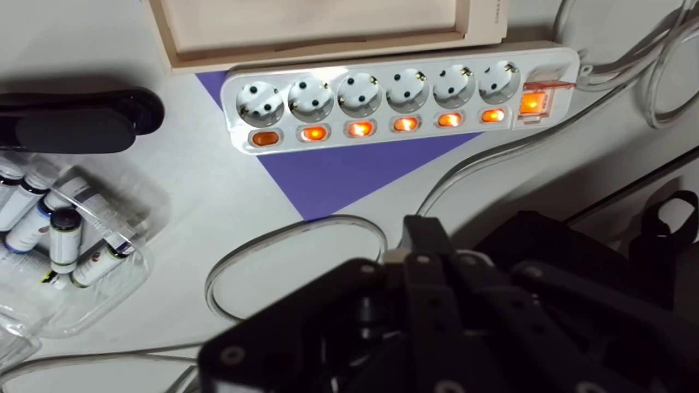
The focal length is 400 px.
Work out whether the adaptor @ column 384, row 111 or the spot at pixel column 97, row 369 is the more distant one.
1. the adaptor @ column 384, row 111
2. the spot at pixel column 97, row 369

2

